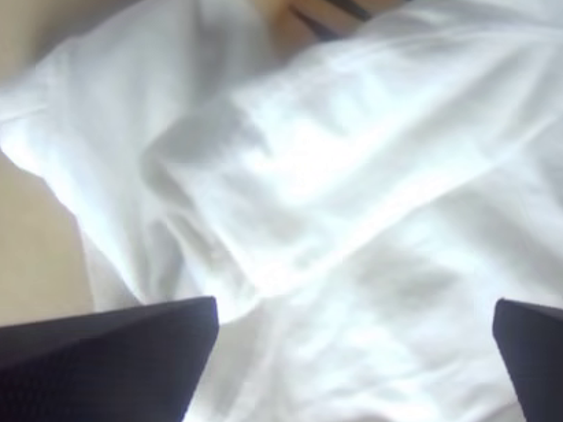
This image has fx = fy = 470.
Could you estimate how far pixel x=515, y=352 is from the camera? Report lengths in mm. approx. 91 millimeters
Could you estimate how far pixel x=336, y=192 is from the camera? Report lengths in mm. approx. 144 millimeters
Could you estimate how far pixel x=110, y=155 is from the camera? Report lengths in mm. approx. 146 millimeters
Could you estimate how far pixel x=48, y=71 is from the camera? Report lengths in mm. approx. 150 millimeters
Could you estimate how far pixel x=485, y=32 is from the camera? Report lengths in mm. approx. 150 millimeters
